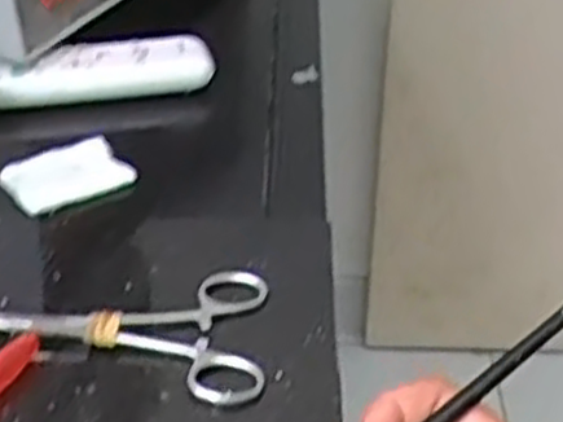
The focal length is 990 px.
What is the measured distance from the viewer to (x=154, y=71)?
60.6 centimetres

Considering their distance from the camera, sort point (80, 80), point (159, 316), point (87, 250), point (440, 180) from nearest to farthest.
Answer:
point (159, 316) → point (80, 80) → point (87, 250) → point (440, 180)

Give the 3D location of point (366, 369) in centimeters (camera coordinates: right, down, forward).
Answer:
(13.1, 24.2, 151.4)

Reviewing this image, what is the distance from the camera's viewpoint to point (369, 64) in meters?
1.290

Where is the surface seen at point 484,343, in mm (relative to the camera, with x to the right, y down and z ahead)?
(306, 200, 1482)

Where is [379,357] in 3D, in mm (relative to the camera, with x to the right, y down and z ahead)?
(150, 224, 1510)

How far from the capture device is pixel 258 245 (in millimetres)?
451

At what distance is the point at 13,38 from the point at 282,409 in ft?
1.034

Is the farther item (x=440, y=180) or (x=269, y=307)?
(x=440, y=180)

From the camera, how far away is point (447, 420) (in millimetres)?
309

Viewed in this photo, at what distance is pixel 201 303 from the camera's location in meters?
0.415

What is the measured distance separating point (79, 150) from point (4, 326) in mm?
169

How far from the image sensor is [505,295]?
4.839 feet

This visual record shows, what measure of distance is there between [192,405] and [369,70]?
967 mm

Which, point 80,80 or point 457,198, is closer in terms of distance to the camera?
point 80,80

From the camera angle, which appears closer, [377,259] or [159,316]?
[159,316]

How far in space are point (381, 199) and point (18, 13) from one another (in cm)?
88.9

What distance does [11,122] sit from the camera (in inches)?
23.75

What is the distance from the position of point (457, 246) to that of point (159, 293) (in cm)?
104.6

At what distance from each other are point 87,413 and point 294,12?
0.419m

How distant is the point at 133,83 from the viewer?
608mm

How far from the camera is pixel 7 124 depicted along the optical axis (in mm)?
604

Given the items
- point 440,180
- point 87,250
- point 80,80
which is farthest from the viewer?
point 440,180
